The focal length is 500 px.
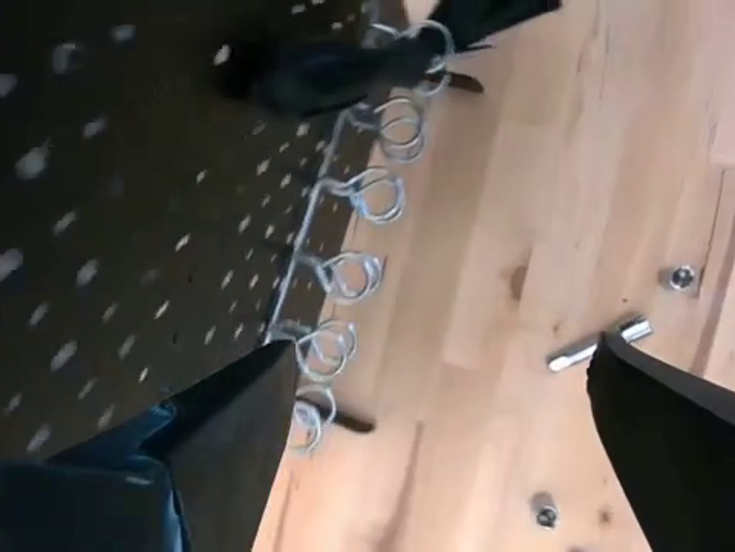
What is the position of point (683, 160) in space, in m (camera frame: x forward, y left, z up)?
(0.325, -0.217, 0.079)

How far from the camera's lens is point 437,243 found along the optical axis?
0.358 metres

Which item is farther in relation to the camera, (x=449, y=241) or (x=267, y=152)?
(x=449, y=241)

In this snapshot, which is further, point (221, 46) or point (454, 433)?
point (454, 433)

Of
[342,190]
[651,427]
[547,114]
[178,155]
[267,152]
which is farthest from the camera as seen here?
[547,114]

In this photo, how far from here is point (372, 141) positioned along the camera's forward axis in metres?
0.340

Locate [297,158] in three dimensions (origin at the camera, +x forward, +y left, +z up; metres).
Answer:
(0.243, 0.033, 0.056)

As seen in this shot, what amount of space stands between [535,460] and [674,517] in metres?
0.289

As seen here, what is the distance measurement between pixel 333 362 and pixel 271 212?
0.541ft

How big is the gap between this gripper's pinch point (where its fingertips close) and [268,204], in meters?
0.147

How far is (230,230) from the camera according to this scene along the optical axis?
0.209 meters

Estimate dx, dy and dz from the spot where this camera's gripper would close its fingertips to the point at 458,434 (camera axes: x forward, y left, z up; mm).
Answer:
(242, -49, -93)

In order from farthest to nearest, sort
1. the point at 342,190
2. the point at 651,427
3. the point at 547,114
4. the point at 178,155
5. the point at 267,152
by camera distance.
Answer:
the point at 547,114 → the point at 342,190 → the point at 267,152 → the point at 178,155 → the point at 651,427

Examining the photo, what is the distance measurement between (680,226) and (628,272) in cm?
4.6

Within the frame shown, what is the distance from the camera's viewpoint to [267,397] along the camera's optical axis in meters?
0.089

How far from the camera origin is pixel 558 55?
1.130 ft

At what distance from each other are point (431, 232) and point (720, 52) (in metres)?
0.232

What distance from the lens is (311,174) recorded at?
26.3 centimetres

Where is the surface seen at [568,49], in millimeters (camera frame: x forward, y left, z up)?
(343, -143, 160)

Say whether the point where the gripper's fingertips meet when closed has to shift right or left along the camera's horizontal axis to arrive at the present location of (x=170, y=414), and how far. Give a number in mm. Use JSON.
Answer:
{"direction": "left", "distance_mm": 45}

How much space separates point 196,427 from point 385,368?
0.300 metres

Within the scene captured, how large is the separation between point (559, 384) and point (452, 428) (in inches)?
3.22

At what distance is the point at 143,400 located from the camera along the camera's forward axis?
0.621ft

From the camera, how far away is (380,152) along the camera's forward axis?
1.211 ft

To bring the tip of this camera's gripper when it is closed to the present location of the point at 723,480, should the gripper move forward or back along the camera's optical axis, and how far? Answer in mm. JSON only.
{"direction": "back", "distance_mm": 44}

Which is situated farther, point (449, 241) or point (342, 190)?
point (449, 241)

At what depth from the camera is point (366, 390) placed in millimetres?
365
